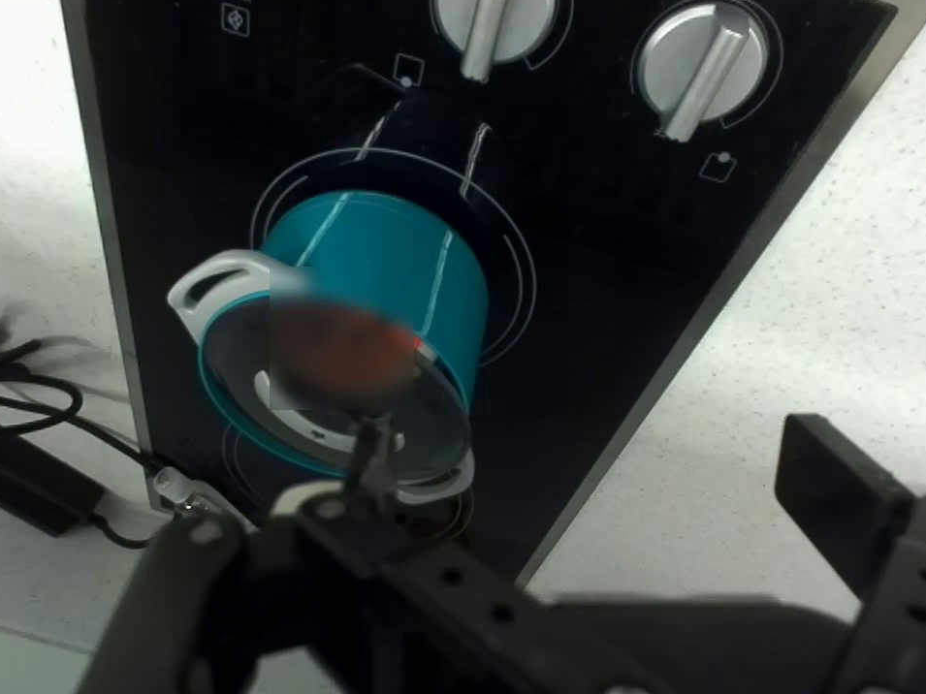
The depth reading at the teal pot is 27.2 centimetres.
